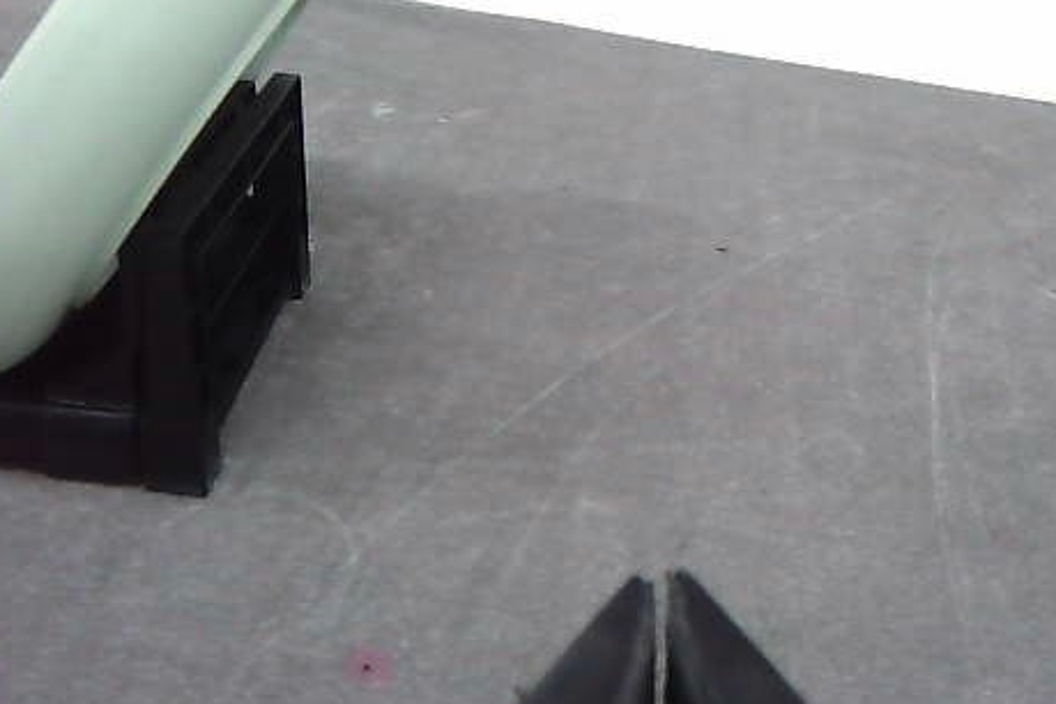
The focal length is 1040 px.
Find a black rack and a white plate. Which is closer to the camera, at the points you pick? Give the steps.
Black rack: pixel (127, 392), depth: about 27.2 cm
White plate: pixel (134, 58), depth: about 20.0 cm
Compare the depths: 20.0 < 27.2
Closer: white plate
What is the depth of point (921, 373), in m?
0.39
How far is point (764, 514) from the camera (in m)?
0.31
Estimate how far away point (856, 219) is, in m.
0.50
